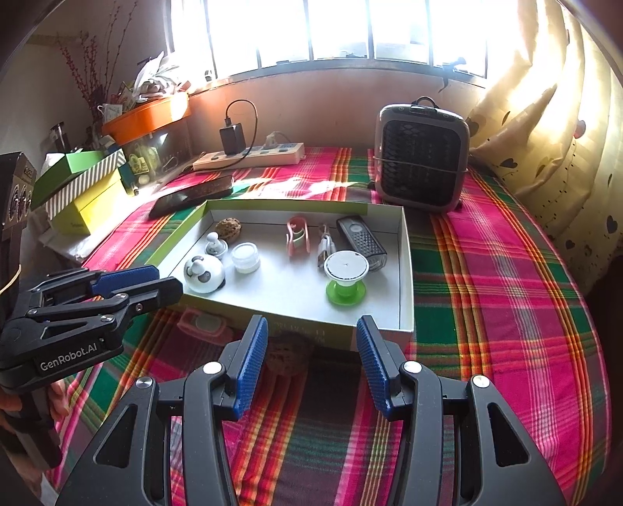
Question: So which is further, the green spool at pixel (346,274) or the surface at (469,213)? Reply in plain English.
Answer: The surface at (469,213).

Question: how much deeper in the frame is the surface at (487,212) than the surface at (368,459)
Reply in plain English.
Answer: 17.6 centimeters.

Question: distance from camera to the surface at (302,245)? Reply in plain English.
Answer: It's about 24.6 centimeters away.

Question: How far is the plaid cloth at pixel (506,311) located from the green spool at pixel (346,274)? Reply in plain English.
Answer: 15.8 centimeters or so.

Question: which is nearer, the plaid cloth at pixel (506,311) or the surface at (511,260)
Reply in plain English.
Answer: That's the plaid cloth at pixel (506,311).

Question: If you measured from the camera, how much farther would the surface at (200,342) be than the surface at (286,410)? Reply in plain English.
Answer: Around 4.1 centimeters, I think.

